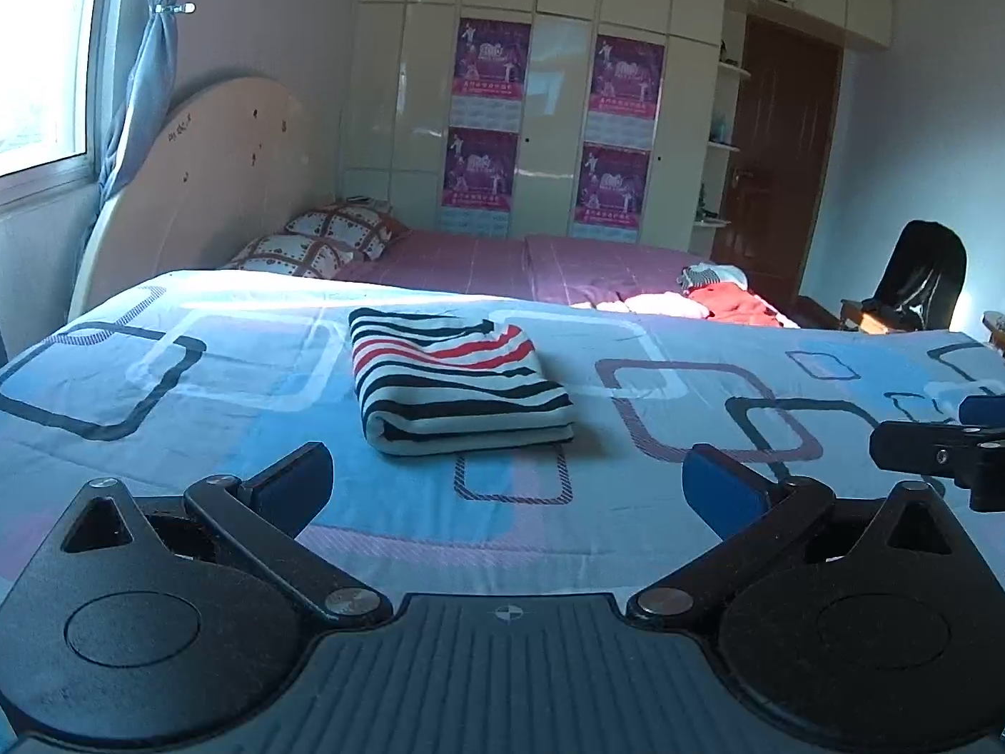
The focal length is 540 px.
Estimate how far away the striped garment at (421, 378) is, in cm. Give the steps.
True size ≈ 20.3 cm
Opposite edges: (355, 385), (541, 368)
Apparent size = √((541 − 355)² + (385 − 368)²) = 187 px
Depth = focal length × true size ÷ apparent size = 540 × 20.3 ÷ 187 = 58.6 cm
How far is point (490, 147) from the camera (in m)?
2.796
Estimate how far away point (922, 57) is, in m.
2.222
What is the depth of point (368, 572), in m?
0.353
